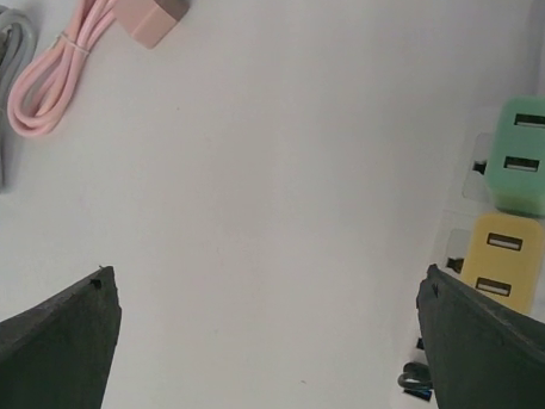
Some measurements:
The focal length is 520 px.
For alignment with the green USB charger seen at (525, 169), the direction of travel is right.
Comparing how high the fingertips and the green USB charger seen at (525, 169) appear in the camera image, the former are lower.
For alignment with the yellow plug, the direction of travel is right.
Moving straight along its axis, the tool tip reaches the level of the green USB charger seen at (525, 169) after 59 millimetres.
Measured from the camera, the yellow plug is 196 millimetres away.
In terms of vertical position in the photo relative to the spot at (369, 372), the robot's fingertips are further up.
